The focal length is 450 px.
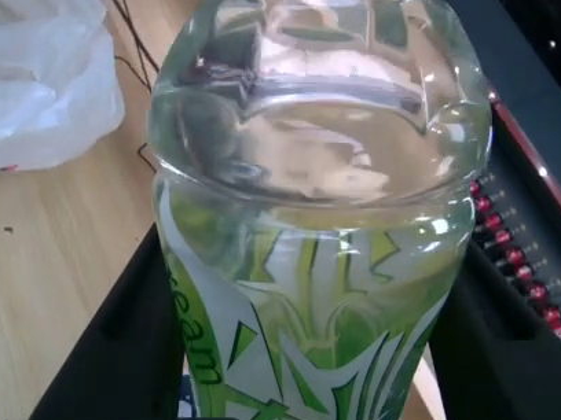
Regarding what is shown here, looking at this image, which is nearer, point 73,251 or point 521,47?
point 73,251

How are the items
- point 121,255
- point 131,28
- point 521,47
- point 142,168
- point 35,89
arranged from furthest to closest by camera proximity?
1. point 521,47
2. point 131,28
3. point 142,168
4. point 121,255
5. point 35,89

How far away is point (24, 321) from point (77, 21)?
0.722 feet

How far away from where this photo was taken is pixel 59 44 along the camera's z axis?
1.020ft

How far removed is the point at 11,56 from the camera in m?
0.285

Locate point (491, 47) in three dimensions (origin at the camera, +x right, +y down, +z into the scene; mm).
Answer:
(897, -693, 1949)

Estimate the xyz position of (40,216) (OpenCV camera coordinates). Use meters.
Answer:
(-0.170, 0.005, 0.313)

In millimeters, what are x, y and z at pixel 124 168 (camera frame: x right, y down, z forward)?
(-153, -41, 439)

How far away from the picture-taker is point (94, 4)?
0.358 m

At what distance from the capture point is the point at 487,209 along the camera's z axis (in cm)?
182.5

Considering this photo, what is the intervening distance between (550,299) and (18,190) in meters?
1.903

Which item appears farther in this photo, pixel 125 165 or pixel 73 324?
pixel 125 165

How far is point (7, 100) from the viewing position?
0.858 feet

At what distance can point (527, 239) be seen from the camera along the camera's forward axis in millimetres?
1788

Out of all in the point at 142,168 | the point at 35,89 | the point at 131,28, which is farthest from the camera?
the point at 131,28

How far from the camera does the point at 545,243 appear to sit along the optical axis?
178.5 cm

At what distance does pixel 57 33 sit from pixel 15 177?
0.349ft

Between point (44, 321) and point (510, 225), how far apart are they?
1863 millimetres

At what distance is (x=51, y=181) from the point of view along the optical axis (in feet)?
1.135

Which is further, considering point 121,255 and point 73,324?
point 121,255

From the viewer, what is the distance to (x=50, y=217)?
0.320m

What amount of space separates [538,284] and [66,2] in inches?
73.60

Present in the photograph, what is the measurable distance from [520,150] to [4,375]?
195.7 centimetres
